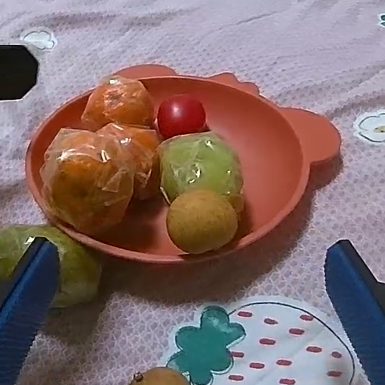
The camera is separated from the orange plate located at (277, 140) by 21.6 centimeters.
The camera's distance to pixel (140, 125) comes out to 22.7 centimeters.
The camera is separated from the wrapped green fruit located at (76, 268) by 16.8 centimeters.
The distance from the orange plate located at (277, 140) to the wrapped green fruit located at (76, 268) is 12.1 centimeters.
Along the camera's viewing axis, pixel (287, 16) is 30.5 centimeters out.
Pixel (239, 96) and pixel (287, 16) are 11.5 centimeters apart.
Looking at pixel (239, 96) and pixel (220, 310), the camera sits closer to pixel (220, 310).
In camera coordinates, pixel (300, 309) has a depth of 16.6 centimeters.
